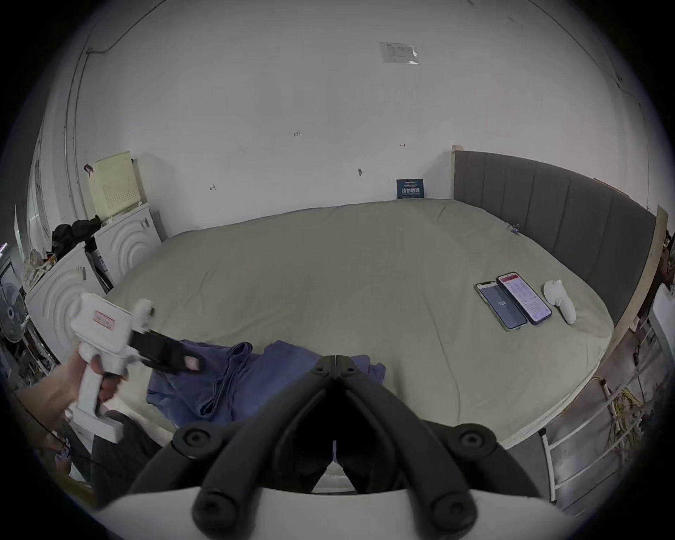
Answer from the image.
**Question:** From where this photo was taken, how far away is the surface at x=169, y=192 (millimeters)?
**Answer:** approximately 1091 mm

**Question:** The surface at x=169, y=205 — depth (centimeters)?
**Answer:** approximately 114.6 cm

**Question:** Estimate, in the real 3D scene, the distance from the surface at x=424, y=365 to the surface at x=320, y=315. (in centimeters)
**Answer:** approximately 21.7 cm

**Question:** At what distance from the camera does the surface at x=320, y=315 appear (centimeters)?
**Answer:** approximately 39.2 cm

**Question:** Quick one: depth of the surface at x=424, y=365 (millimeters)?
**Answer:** approximately 274 mm

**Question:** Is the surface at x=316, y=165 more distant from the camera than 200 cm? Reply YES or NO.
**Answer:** NO

